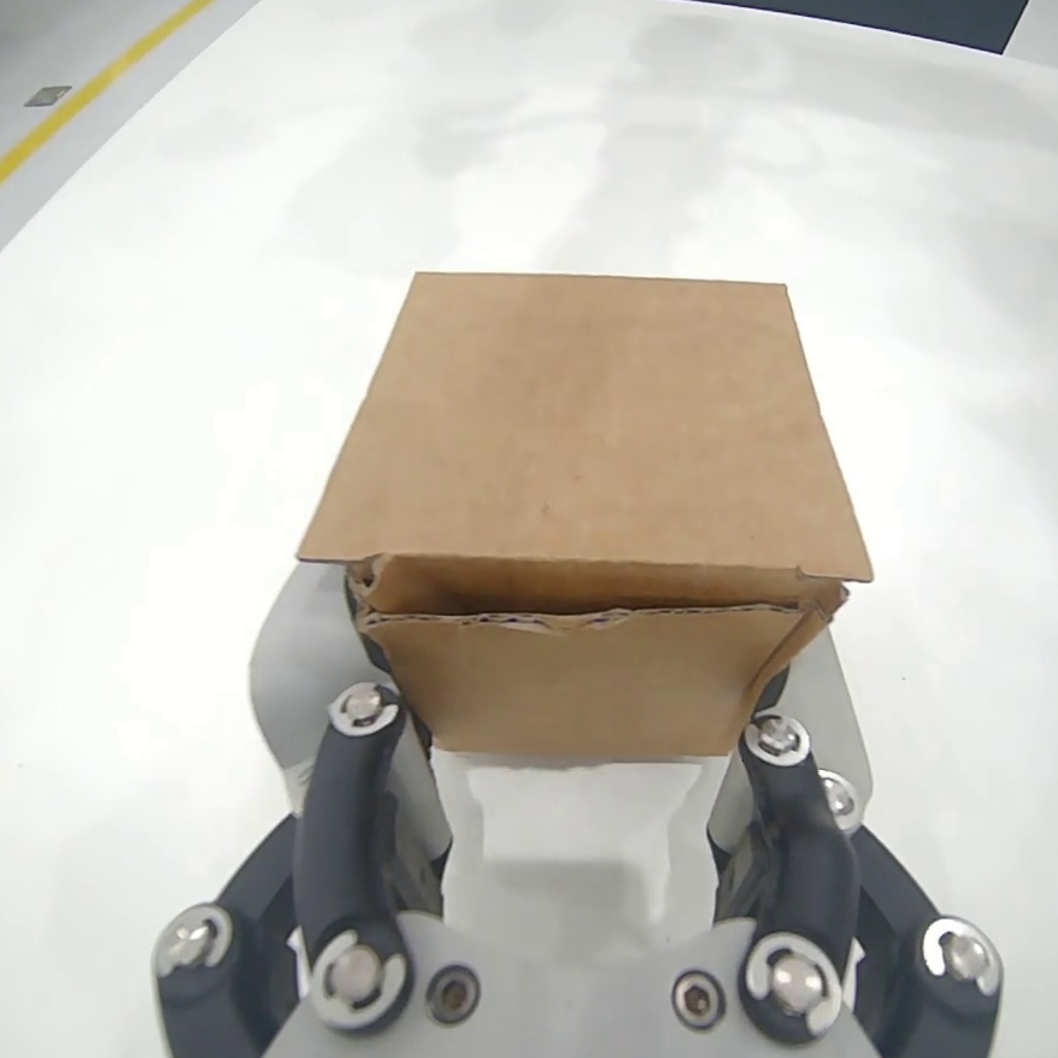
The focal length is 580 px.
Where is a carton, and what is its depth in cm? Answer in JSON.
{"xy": [581, 434], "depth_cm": 9.5}
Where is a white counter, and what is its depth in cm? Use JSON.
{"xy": [65, 554], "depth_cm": 18.2}
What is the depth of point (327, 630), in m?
0.088
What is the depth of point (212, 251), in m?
0.248
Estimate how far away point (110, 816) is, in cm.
14.9
